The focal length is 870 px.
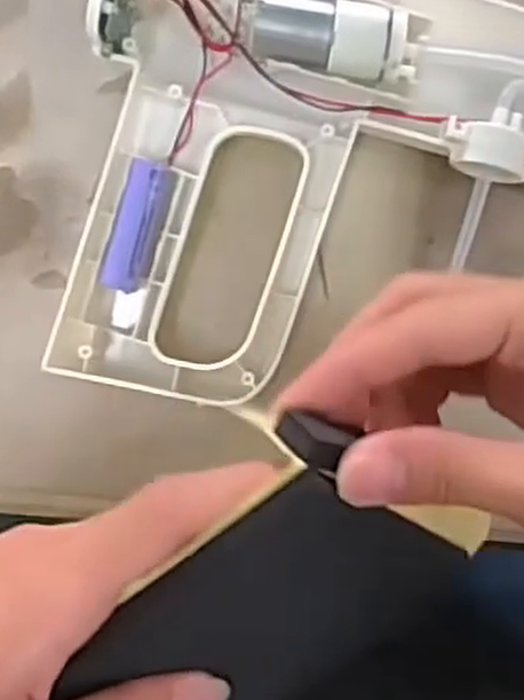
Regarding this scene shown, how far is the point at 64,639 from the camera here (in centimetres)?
23.3

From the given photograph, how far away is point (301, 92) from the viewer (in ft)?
1.161

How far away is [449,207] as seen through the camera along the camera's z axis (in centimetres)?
36.9

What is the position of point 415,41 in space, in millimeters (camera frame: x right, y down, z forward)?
(61, -119, 342)

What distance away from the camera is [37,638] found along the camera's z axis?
230 mm

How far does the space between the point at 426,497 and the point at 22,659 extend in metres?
0.112

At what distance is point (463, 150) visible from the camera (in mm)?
334

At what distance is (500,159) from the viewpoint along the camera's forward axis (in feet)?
1.094

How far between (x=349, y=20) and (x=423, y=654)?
1.072 feet

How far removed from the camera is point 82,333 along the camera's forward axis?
1.129 feet

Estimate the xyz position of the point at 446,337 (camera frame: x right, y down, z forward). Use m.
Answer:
(0.050, -0.003, 0.231)

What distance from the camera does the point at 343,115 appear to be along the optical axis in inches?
13.82

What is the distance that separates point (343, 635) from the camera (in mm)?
461

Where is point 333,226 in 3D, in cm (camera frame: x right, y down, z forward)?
(3.1, -5.1, 36.8)

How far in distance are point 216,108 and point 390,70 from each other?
6.9 centimetres
